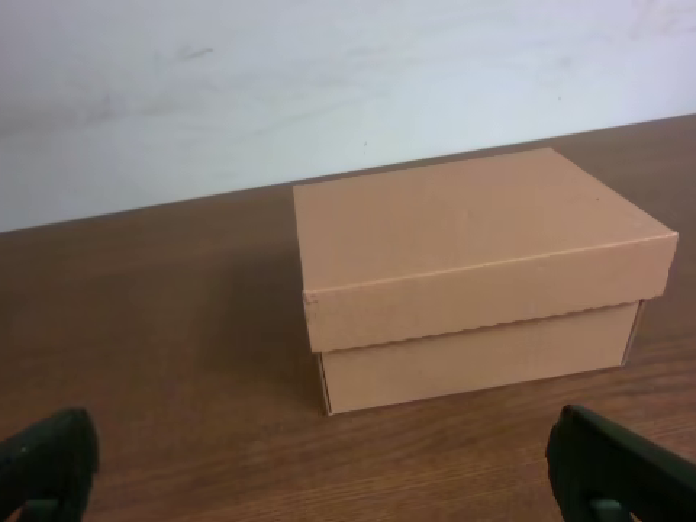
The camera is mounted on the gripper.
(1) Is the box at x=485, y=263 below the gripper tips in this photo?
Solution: no
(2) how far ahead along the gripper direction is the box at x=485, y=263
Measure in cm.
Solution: ~14.5 centimetres
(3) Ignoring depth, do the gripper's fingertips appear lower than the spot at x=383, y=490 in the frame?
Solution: no
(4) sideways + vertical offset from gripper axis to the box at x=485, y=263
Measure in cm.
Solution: right 7.9 centimetres, then down 3.4 centimetres
